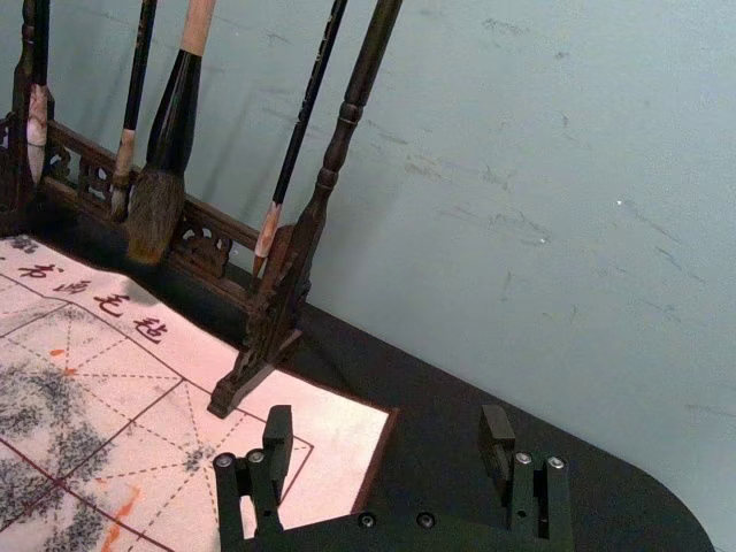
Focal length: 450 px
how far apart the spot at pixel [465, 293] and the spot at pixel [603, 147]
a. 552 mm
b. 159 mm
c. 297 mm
b
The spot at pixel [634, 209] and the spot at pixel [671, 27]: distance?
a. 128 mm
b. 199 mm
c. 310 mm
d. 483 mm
a
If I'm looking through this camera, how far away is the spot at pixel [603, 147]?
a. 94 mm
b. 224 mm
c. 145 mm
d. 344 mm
d
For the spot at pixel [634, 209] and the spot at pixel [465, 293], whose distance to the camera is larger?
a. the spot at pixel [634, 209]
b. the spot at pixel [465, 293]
b
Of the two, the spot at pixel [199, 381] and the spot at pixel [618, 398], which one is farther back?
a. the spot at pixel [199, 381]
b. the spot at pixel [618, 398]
b
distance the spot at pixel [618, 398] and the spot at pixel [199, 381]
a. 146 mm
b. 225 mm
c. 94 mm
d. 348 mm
d
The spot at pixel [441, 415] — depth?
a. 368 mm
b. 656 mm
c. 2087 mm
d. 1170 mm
a
